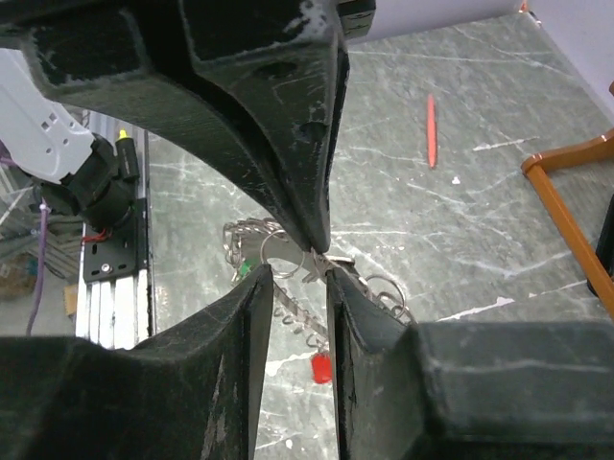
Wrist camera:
far object the spot at pixel (416, 139) vs the spot at pixel (593, 339): the spot at pixel (416, 139)
camera-to-spot at pixel (170, 310) distance: 46.8 cm
the spot at pixel (158, 201) distance from lens: 54.3 cm
more remote of the spot at pixel (345, 298) and the spot at pixel (521, 148): the spot at pixel (521, 148)
depth to the spot at pixel (435, 383): 3.4 cm
